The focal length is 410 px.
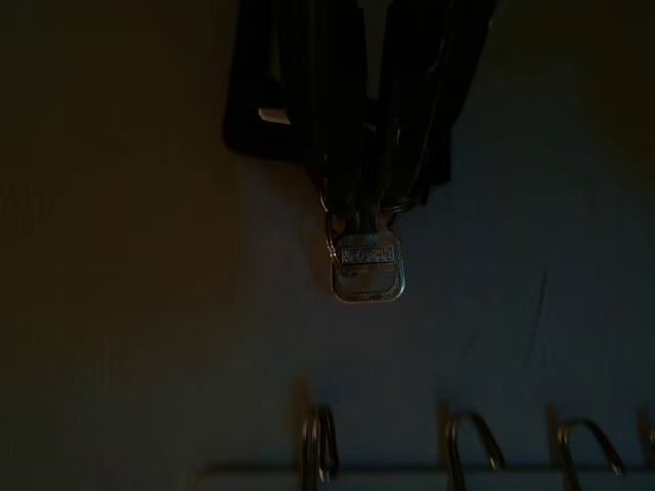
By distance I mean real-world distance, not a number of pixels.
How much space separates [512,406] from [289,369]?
75 mm

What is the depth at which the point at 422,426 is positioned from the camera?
12.4 cm

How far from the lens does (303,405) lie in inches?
4.61

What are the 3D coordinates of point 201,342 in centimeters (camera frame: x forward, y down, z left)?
(11.6, 2.6, 3.6)

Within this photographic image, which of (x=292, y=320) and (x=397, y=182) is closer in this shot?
(x=397, y=182)

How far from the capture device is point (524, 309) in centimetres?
14.0

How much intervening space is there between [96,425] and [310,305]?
6.7 centimetres

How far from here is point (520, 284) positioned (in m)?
0.141

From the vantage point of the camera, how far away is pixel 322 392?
119 mm

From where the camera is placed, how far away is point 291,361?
11.9 centimetres

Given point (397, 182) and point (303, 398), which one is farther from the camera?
point (303, 398)

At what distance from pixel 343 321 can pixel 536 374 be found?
70 mm

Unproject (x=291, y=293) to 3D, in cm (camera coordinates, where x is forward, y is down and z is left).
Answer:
(12.2, 1.2, 1.1)

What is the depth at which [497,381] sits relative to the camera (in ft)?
0.436

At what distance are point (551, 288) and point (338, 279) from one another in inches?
3.30

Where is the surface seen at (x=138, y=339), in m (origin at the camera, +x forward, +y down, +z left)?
(0.114, 0.024, 0.053)

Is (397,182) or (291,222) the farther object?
(291,222)

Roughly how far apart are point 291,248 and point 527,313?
0.279 ft

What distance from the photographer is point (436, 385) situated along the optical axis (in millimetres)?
128

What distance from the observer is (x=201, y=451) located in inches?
4.39

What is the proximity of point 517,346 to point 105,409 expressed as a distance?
5.05 inches
